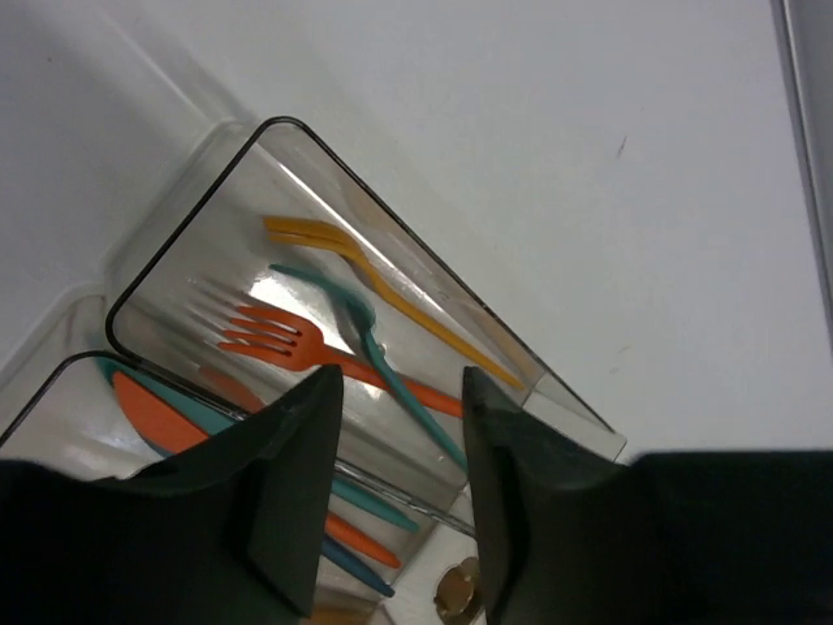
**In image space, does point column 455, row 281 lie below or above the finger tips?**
Above.

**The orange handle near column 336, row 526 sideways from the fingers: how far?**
3.3 cm to the left.

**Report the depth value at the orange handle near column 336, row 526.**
About 24.7 cm.

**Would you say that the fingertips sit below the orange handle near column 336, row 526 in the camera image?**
No.

